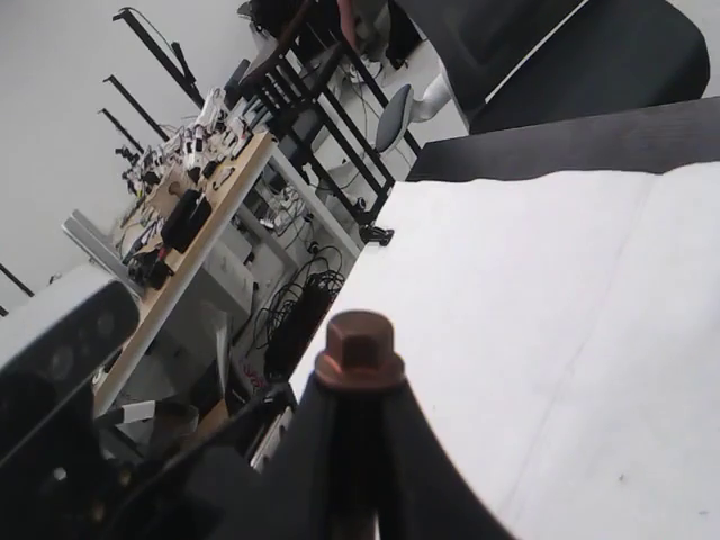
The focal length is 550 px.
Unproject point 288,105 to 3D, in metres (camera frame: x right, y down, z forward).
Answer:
(-0.228, -0.363, 1.452)

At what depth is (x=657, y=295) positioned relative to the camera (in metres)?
0.369

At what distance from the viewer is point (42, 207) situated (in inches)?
83.05

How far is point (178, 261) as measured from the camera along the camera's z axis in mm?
1137

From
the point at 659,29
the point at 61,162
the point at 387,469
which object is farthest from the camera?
the point at 61,162

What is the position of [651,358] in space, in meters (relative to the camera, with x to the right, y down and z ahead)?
(0.171, 0.071, 0.345)

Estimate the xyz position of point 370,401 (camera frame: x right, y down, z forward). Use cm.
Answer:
(-0.1, 2.7, 9.6)

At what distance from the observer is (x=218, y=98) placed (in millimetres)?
1269

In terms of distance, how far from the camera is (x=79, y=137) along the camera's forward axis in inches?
84.71

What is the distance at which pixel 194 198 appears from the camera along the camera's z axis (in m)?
1.159

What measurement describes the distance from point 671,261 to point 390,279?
0.298 m

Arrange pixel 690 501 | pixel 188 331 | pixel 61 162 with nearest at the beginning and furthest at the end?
pixel 690 501
pixel 188 331
pixel 61 162

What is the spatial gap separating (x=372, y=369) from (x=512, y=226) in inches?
17.54

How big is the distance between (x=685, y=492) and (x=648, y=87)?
0.725 m

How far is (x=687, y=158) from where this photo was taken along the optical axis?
423 mm

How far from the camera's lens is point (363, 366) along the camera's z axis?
0.321ft

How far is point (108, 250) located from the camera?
1214 millimetres

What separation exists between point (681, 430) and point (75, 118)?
2329 mm

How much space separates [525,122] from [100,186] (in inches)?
70.81

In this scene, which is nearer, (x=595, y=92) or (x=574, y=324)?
(x=574, y=324)

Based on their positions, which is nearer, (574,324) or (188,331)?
(574,324)

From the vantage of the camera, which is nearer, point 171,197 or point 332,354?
point 332,354

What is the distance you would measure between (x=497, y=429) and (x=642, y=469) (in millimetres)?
105
